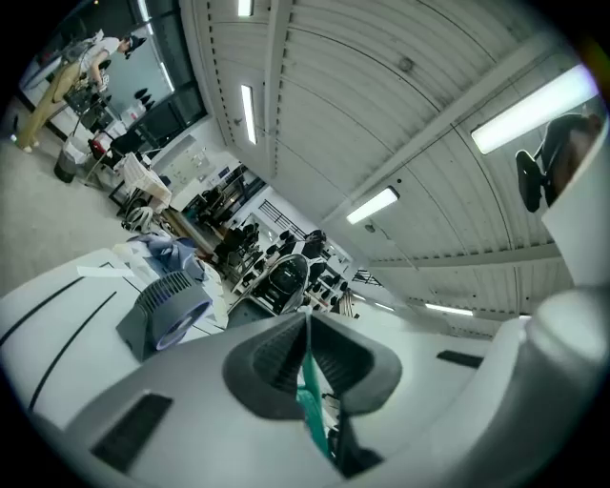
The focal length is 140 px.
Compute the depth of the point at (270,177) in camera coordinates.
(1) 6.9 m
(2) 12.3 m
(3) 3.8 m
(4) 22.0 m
3
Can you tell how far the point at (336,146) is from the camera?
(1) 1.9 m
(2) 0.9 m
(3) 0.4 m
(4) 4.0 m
1
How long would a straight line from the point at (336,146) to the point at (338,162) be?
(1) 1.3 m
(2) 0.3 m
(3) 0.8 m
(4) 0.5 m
2
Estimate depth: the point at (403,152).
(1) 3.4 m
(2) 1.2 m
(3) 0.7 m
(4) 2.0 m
2
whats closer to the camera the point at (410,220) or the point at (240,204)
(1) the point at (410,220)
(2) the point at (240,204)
1
